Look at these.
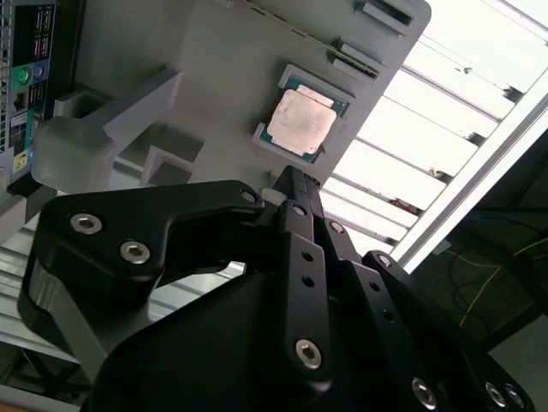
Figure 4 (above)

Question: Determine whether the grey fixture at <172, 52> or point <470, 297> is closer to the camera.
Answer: Going with the grey fixture at <172, 52>.

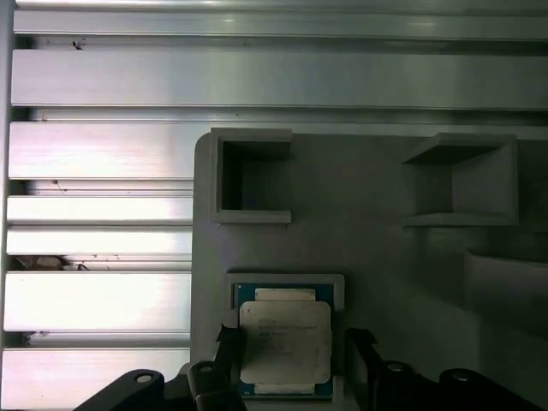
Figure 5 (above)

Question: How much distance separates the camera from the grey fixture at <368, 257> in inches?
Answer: It's roughly 6.8 inches from the lens.

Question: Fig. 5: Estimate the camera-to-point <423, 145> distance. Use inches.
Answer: 6.0 inches.

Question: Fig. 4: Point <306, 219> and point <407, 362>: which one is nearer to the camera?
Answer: Point <407, 362> is nearer.

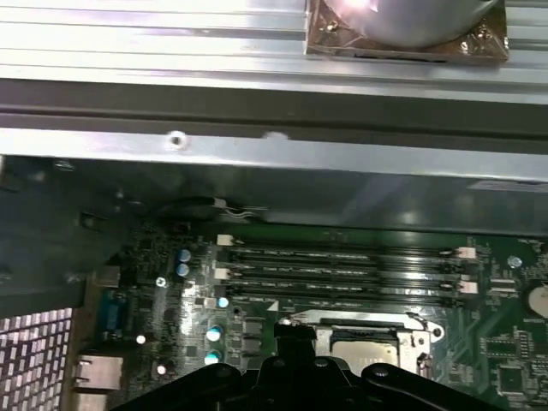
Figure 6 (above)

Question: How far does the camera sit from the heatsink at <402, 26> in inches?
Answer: The depth is 9.9 inches.

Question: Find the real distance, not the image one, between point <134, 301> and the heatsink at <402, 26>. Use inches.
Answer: Just about 10.8 inches.

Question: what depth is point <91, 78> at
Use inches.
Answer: I'd estimate 10.3 inches.

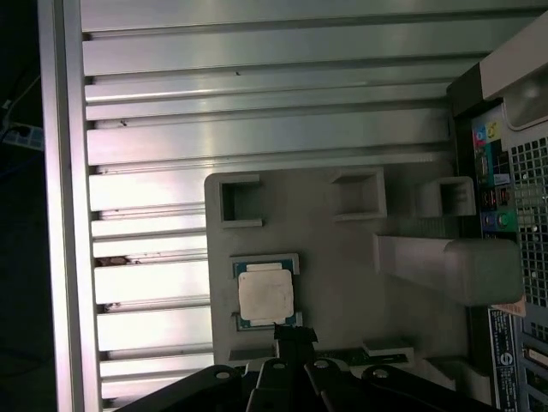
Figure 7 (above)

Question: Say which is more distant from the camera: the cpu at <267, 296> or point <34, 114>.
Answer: Point <34, 114>, I'd say.

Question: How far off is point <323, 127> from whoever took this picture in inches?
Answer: 11.7 inches from the camera.

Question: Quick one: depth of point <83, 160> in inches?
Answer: 11.5 inches from the camera.

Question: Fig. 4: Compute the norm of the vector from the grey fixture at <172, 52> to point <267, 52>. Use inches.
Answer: 2.7 inches or so.

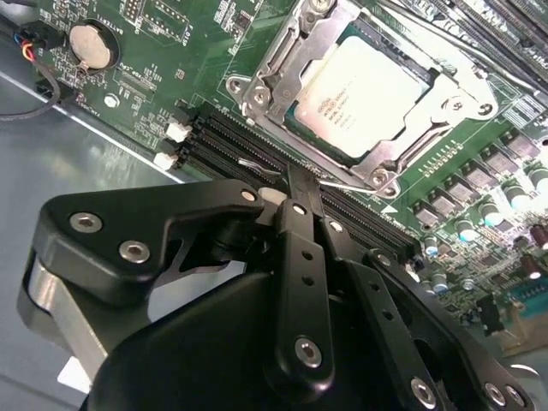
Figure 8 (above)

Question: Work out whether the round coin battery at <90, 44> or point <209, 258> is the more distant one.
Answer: Looks like the round coin battery at <90, 44>.

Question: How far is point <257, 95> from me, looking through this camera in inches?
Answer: That's 6.1 inches.

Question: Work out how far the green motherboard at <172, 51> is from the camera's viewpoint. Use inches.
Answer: The camera is 6.1 inches from the green motherboard at <172, 51>.

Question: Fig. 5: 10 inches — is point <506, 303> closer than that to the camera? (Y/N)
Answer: Y.

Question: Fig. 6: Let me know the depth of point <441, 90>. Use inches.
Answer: It's 10.4 inches away.

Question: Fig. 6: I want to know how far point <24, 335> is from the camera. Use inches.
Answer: Maybe 5.8 inches.

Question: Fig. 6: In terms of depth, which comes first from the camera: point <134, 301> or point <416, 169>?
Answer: It looks like point <416, 169> is nearer.

